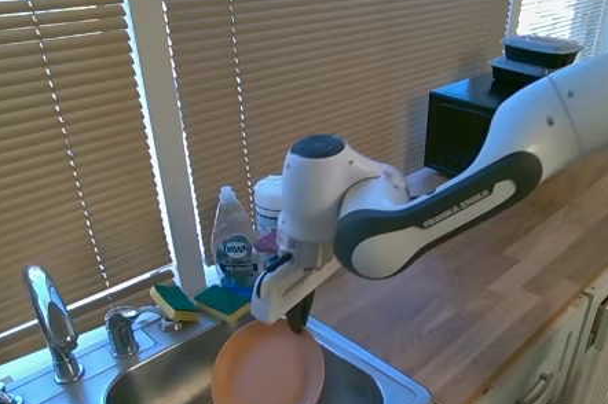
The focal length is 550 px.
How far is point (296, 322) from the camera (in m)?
0.898
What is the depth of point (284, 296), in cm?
79.8
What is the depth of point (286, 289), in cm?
80.1
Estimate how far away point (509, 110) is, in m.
0.653
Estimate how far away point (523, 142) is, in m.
0.627
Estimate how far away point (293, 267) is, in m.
0.797
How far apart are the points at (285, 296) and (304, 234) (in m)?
0.104
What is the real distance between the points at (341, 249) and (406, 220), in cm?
8.6
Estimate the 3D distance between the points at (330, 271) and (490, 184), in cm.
34.4
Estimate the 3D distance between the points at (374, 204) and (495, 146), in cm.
15.7
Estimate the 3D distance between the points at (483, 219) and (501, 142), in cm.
9.1
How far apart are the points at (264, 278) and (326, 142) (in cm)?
20.4
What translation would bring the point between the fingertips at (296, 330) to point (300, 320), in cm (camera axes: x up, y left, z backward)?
2.0, -0.8, 2.9
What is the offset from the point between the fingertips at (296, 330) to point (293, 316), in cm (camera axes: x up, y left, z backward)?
2.9, 0.2, 4.1
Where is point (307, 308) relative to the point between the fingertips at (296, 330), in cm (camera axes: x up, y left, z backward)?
4.1, -2.0, 2.9
